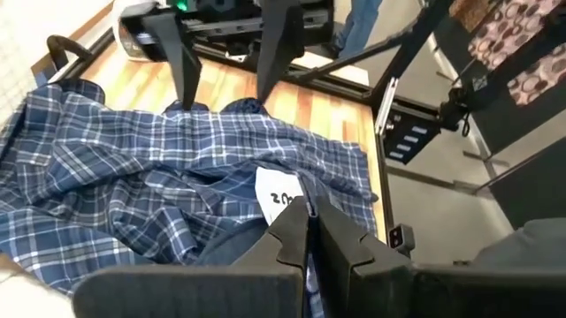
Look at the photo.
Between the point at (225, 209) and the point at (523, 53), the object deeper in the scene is the point at (523, 53).
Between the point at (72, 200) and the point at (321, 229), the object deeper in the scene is the point at (72, 200).
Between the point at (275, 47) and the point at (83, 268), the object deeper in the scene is the point at (83, 268).
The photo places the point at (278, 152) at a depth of 20.6 in.
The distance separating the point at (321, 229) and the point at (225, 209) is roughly 16.1 in.
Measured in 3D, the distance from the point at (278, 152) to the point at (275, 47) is 12.2 in.
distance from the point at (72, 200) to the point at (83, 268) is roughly 4.6 in
